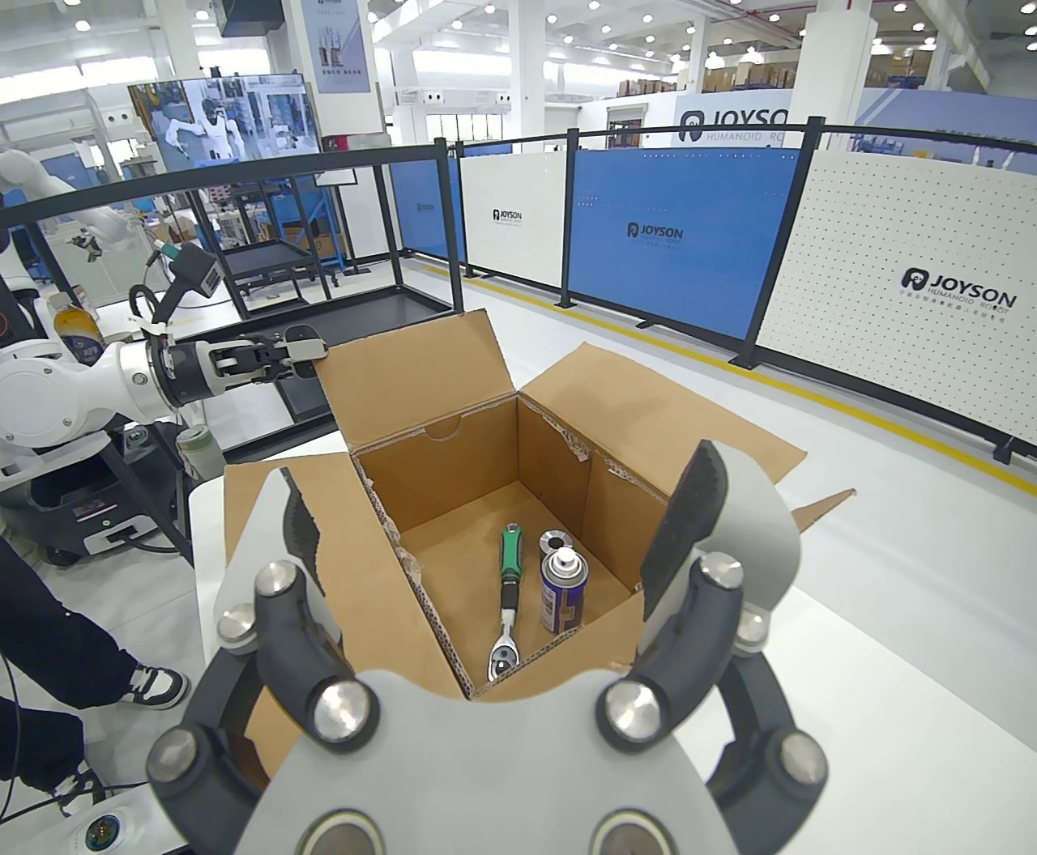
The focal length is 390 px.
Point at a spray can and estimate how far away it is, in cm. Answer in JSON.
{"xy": [563, 571], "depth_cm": 35.2}
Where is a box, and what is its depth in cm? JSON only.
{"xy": [451, 455], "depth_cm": 50.8}
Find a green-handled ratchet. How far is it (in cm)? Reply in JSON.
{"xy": [505, 654], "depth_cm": 37.8}
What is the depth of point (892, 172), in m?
1.458
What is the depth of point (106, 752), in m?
0.696
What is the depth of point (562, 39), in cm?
435.9
